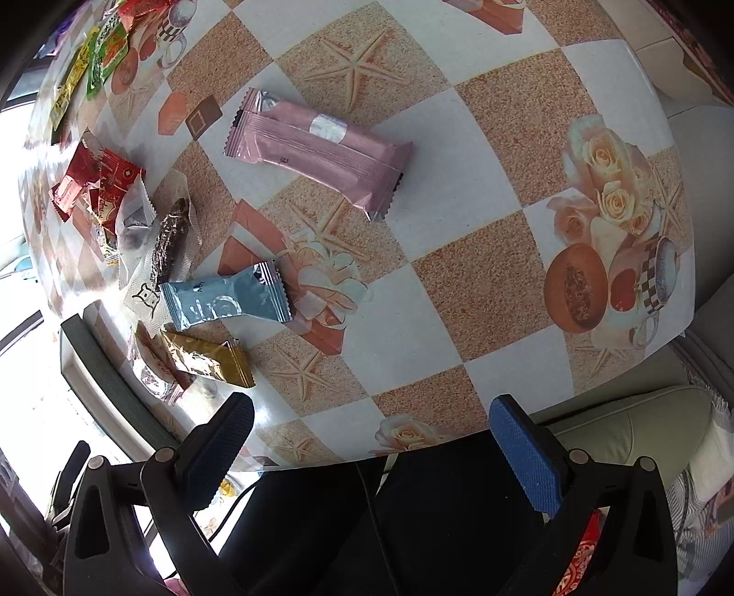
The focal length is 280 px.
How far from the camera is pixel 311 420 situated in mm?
232

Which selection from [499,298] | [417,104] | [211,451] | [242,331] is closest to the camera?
[211,451]

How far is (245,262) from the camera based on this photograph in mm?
174

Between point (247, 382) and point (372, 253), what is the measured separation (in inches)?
5.80

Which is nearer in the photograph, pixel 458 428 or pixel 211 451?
pixel 211 451

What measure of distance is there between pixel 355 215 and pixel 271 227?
0.053m

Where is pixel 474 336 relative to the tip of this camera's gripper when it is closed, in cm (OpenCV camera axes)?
(6.4, -2.1, 3.5)

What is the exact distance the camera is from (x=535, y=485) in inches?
2.42

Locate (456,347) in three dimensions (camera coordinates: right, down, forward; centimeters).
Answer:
(5.5, 2.3, 17.1)

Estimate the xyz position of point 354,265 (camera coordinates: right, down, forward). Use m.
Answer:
(-0.008, -0.026, 0.160)

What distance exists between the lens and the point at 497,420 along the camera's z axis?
100 mm

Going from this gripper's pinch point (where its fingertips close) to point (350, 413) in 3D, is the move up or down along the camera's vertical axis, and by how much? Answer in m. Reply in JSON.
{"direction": "down", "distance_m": 0.046}

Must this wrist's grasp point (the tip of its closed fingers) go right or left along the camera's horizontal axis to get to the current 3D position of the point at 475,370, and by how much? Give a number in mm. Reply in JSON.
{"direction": "right", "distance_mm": 70}

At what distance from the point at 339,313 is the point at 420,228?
7.3cm

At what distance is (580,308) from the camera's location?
14.0cm

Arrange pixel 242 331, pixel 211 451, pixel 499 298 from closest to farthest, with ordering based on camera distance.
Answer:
pixel 211 451 < pixel 499 298 < pixel 242 331

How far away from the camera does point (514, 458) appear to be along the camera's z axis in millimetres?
80

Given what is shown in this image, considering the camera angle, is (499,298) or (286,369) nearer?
(499,298)

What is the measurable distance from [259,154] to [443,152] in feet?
0.312

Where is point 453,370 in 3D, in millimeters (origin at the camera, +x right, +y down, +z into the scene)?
(57, 39, 179)

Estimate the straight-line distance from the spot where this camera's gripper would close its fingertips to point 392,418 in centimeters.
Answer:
9.7

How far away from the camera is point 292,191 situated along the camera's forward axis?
14.7 cm

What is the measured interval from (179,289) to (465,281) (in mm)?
204

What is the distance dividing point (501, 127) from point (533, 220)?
52 mm

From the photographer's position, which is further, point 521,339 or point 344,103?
point 521,339

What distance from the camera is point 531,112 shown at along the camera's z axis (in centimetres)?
9.9

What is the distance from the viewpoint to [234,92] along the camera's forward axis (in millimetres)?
120
